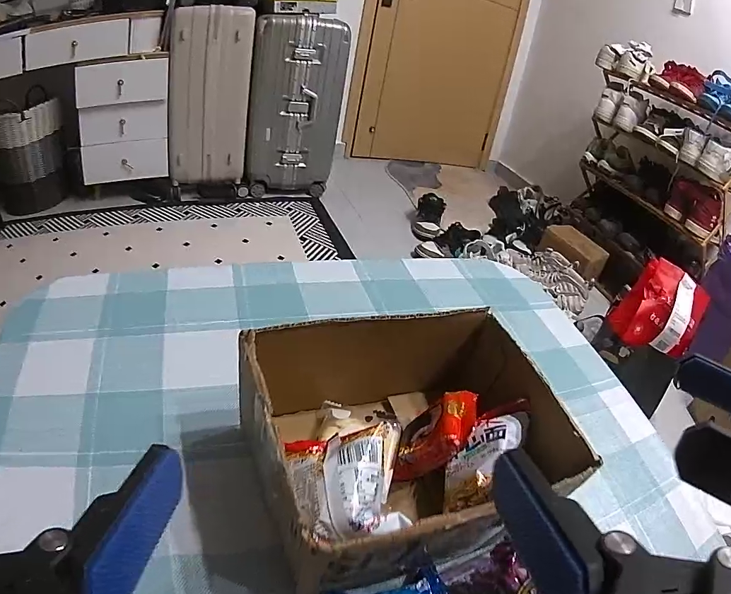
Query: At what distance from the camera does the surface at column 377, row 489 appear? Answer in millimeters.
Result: approx. 242 mm
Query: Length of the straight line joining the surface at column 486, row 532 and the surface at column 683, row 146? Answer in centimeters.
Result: approx. 155 cm
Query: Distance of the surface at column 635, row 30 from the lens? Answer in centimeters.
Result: approx. 144 cm
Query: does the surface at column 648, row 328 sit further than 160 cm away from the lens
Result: no
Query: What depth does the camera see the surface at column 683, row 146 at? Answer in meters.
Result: approx. 1.15 m
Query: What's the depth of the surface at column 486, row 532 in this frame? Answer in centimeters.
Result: approx. 22 cm
